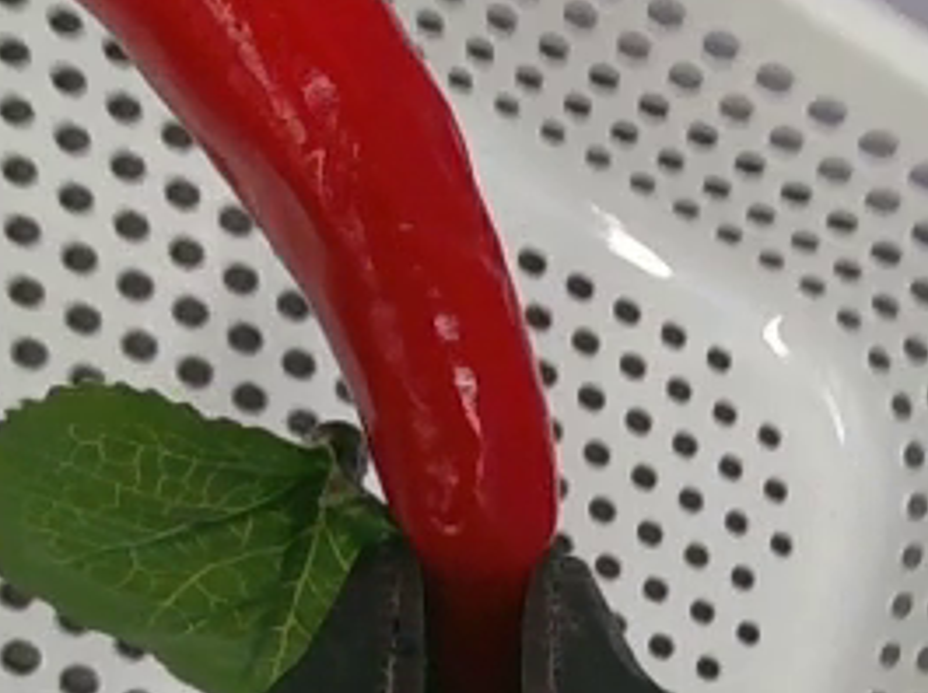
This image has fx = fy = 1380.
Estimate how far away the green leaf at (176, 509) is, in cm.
14.8
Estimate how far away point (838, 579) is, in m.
0.311
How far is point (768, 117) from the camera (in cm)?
26.4
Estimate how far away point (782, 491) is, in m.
0.314
